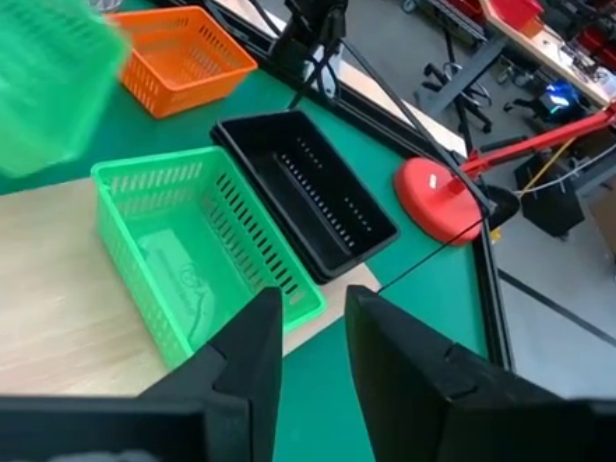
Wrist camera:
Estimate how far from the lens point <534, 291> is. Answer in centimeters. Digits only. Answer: 249
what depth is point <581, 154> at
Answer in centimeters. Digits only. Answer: 341
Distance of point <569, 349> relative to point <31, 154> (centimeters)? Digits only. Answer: 263
